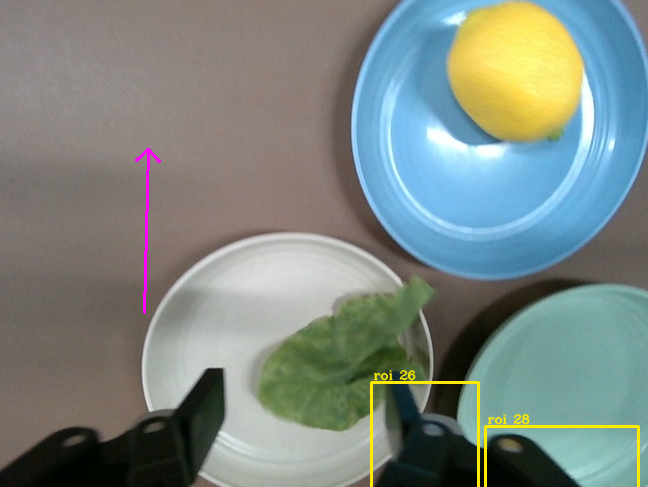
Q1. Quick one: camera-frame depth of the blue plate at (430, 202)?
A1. 10.7 inches.

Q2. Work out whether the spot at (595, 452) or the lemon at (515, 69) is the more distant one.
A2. the spot at (595, 452)

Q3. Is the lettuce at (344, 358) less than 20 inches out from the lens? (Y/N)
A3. Y

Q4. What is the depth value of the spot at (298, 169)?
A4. Around 10.6 inches.

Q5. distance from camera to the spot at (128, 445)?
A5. Close to 4.2 inches.

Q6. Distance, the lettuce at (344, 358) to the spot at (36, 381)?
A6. Best guess: 8.6 inches.

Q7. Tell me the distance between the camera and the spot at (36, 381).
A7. 11.1 inches or so.

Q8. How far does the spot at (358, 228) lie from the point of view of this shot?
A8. Around 11.0 inches.

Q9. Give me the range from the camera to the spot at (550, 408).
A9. I'd say 12.5 inches.

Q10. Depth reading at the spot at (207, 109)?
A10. Its depth is about 10.1 inches.

